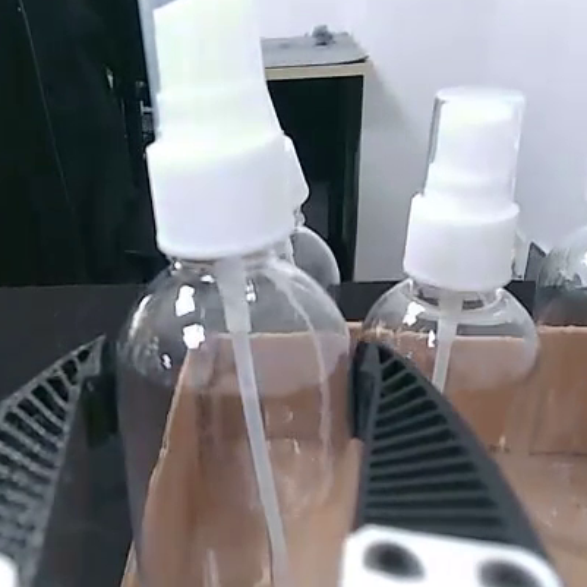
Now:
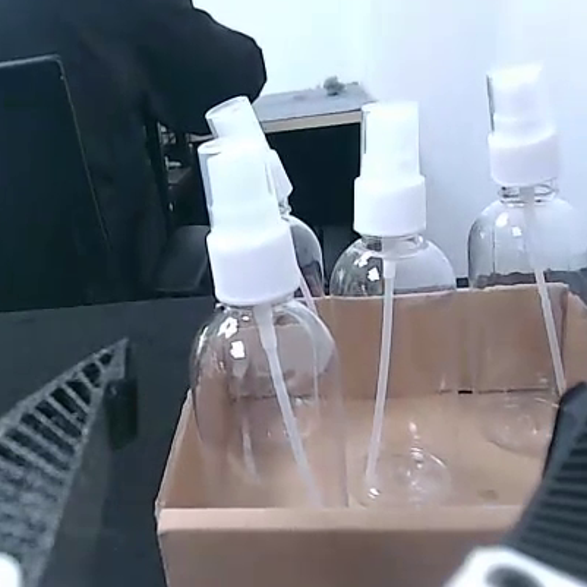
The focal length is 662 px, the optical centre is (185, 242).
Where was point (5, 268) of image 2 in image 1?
out of view
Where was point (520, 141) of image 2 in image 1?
out of view
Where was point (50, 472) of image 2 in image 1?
on the gripper
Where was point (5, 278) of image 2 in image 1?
out of view
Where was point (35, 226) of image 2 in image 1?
out of view
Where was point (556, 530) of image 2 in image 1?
on the gripper
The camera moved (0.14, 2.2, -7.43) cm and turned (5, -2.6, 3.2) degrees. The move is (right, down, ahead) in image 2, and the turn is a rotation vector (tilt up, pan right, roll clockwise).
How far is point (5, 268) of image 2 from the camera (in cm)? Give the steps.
In image 1: out of view, so can't triangulate
Depth ≈ 69.9 cm
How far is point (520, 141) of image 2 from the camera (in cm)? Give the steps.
In image 1: out of view, so can't triangulate
Depth ≈ 23.8 cm
